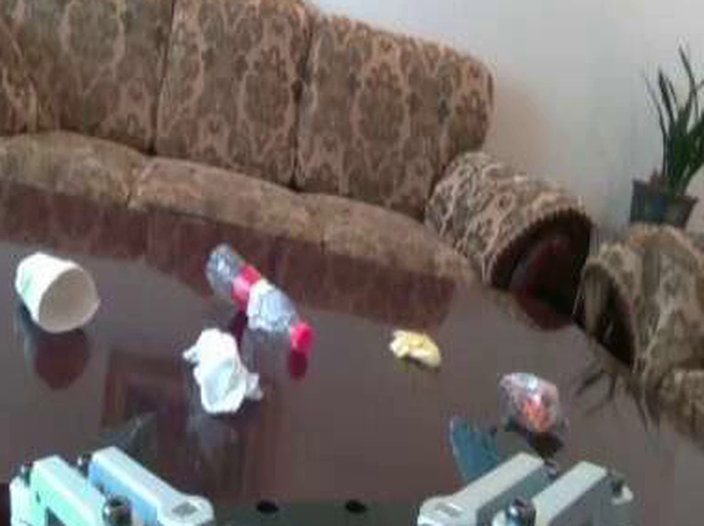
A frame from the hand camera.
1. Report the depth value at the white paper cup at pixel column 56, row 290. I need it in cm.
roughly 76.3 centimeters
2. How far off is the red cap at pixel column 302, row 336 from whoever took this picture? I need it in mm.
roughly 895 millimeters
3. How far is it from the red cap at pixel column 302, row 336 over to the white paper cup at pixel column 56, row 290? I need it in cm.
roughly 35.1 centimeters
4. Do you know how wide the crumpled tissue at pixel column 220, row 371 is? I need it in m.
roughly 0.060 meters
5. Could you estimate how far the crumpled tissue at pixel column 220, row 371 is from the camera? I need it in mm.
roughly 716 millimeters
